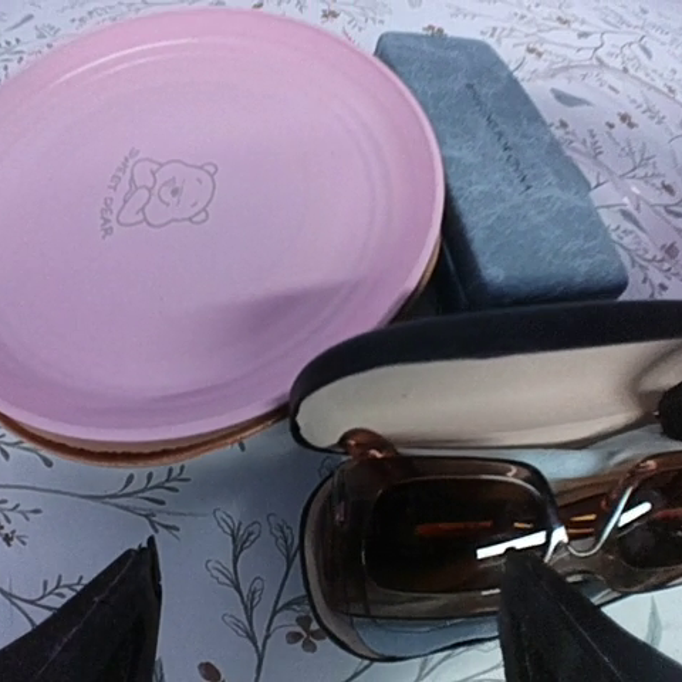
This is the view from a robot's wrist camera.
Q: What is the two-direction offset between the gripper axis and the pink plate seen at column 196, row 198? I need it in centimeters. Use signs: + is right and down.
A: [-5.0, -5.9]
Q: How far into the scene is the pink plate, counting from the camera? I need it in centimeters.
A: 17.2
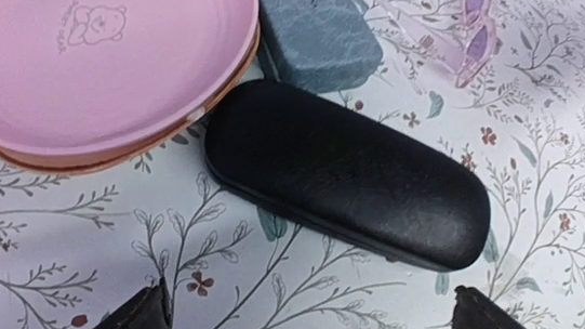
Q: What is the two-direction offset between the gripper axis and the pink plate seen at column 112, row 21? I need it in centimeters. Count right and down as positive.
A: [-12.2, -5.9]
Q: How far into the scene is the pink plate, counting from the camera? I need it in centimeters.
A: 20.0
